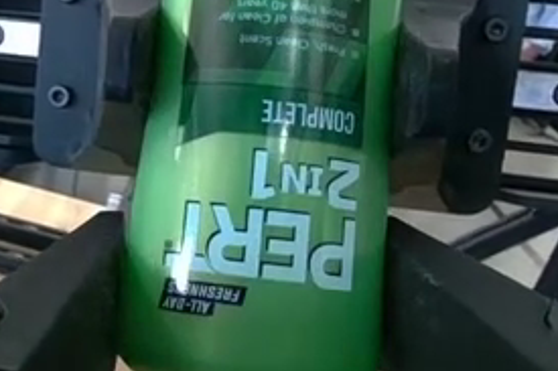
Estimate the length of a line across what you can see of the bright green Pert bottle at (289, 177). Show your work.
True span ≈ 3.6 cm
Edges: (141, 167), (386, 184)
Apparent span = √((386 − 141)² + (184 − 167)²) = 246 px
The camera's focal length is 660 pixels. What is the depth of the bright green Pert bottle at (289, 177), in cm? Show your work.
Depth = focal length × true span ÷ apparent span = 660 × 3.6 ÷ 246 = 9.7 cm
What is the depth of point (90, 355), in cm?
8.0
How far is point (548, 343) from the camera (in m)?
0.064
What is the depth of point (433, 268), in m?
0.083
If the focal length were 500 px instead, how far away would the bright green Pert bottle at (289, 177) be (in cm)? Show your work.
Depth = focal length × true span ÷ apparent span = 500 × 3.6 ÷ 246 = 7.3 cm
